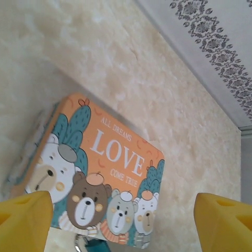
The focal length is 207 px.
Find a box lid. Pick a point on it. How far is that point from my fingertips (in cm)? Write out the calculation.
Where the fingertips would meet: at (123, 203), depth ~ 9.4 cm
Box lid: at (99, 168), depth ~ 22.1 cm
Forward = object depth - fingertip depth = 22.1 - 9.4 = 12.7 cm
Right of the fingertips ~ -2.4 cm
Down from the fingertips ~ 0.9 cm
Total distance = sqrt(forward**2 + right**2 + down**2) = sqrt(12.7**2 + (-2.4)**2 + 0.9**2) = 13.0 cm
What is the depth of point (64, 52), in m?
0.300
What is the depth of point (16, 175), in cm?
20.6
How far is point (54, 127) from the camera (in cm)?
19.3
